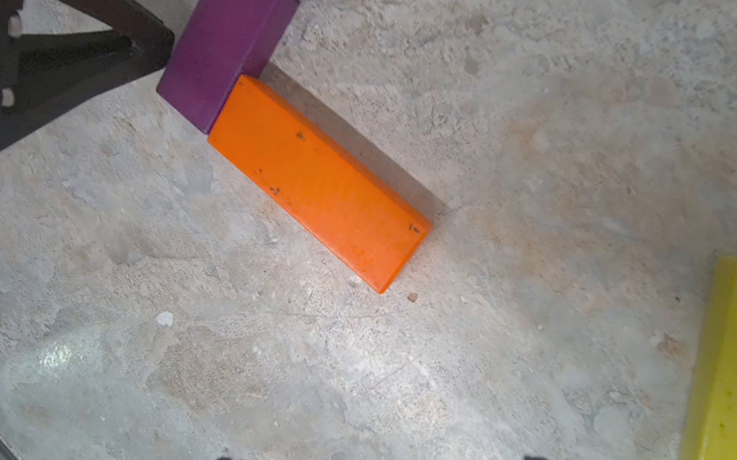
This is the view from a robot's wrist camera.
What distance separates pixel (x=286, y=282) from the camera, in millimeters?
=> 195 mm.
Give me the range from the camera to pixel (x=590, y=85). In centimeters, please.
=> 15.1 cm.
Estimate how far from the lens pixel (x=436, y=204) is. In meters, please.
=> 0.172 m.
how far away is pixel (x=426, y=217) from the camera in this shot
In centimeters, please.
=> 17.3 cm.
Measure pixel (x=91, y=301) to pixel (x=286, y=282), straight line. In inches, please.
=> 4.4 in.
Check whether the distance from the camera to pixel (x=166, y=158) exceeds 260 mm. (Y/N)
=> N.
